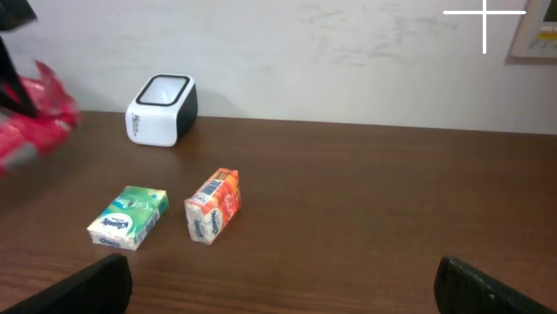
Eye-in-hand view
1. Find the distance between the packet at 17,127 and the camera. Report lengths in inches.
12 in
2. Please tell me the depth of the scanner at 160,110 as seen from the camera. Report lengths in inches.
20 in
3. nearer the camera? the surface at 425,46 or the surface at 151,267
the surface at 151,267
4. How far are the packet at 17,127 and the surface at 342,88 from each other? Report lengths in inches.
19 in
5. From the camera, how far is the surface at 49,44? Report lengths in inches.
24 in
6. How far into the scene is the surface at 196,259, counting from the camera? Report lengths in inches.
13 in
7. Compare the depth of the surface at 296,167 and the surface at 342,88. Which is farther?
the surface at 342,88
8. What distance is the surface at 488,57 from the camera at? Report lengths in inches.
21 in
